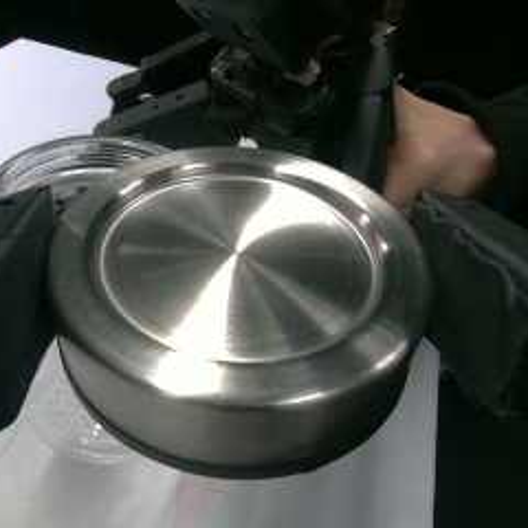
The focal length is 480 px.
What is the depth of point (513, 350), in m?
0.075
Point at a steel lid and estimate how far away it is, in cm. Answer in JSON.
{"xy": [236, 302], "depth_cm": 9.2}
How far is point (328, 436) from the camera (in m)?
0.082
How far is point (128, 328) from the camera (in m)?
0.086
